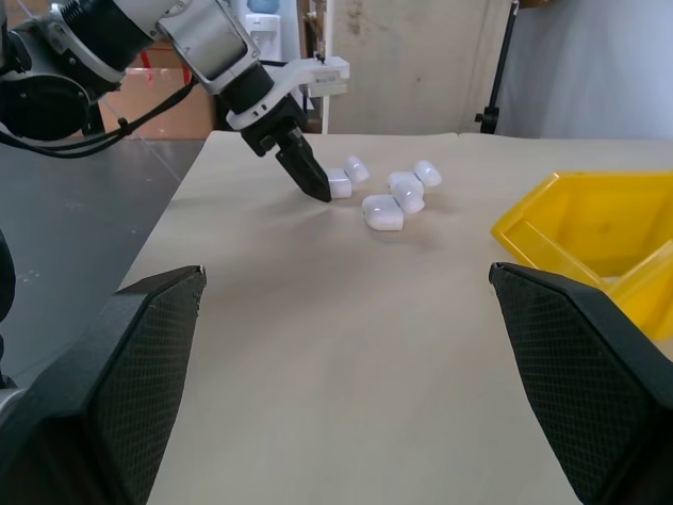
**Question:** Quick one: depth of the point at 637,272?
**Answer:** 0.246 meters

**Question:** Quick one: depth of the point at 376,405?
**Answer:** 0.223 meters

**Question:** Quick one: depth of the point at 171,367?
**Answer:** 0.079 meters

